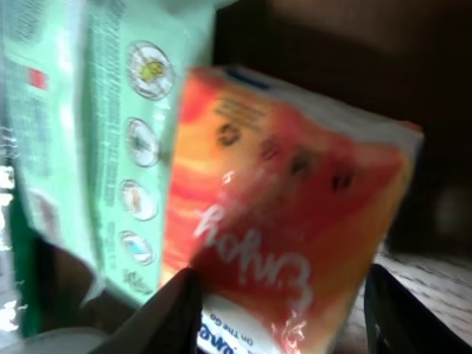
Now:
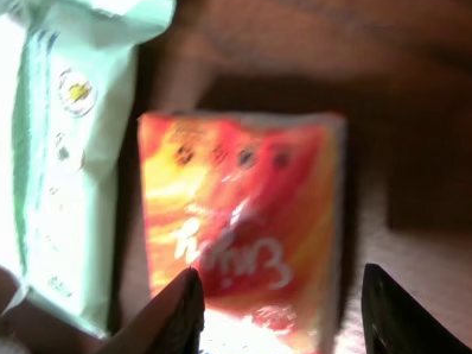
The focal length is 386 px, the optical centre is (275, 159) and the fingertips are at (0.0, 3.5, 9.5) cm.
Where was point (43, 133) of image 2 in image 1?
[114, 118]
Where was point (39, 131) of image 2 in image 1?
[110, 115]
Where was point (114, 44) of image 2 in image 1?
[191, 9]
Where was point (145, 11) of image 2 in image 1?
out of view
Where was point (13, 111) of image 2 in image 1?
[78, 94]
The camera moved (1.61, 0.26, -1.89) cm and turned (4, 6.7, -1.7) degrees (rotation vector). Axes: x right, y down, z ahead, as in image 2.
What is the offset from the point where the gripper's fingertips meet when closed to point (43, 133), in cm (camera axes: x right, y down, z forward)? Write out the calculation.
Match in image 1: (114, 118)
Lens distortion: small
With the camera's turn undone = (114, 118) rotated by (-4, -6.7, 1.7) degrees = (60, 138)
Parallax in x = 60 - 43 = 17 px
Pixels from centre = 60 - 275 = -215 px
Depth = (focal length * move right - pixels from centre * move ahead) / parallax = (386 * 1.61 - (-215) * (-1.89)) / 17 = (621.46 - 406.35) / 17 = 215.11 / 17 = 12.7 cm
Right of the camera = (x - centre x) * depth / focal length = (43 - 275) * 12.7 / 386 = -7.6 cm
Down from the camera = (y - centre y) * depth / focal length = (133 - 159) * 12.7 / 386 = -0.9 cm
Offset = (right, down, depth) - fingertips = (-7.6, -0.9, 12.7) - (0.0, 3.5, 9.5) = (-7.6, -4.4, 3.2) cm
If I closed now, would that point be between the fingertips? no
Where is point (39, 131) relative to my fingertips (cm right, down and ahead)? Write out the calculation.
Match in image 1: (110, 115)
Lens distortion: small
With the camera's turn undone = (110, 115) rotated by (-4, -6.7, 1.7) degrees = (56, 135)
Parallax in x = 56 - 39 = 17 px
Pixels from centre = 56 - 275 = -219 px
Depth = (focal length * move right - pixels from centre * move ahead) / parallax = (386 * 1.61 - (-219) * (-1.89)) / 17 = (621.46 - 413.91) / 17 = 207.55 / 17 = 12.2 cm
Right of the camera = (x - centre x) * depth / focal length = (39 - 275) * 12.2 / 386 = -7.5 cm
Down from the camera = (y - centre y) * depth / focal length = (131 - 159) * 12.2 / 386 = -0.9 cm
Offset = (right, down, depth) - fingertips = (-7.5, -0.9, 12.2) - (0.0, 3.5, 9.5) = (-7.5, -4.4, 2.7) cm
If I closed now, would that point be between the fingertips? no
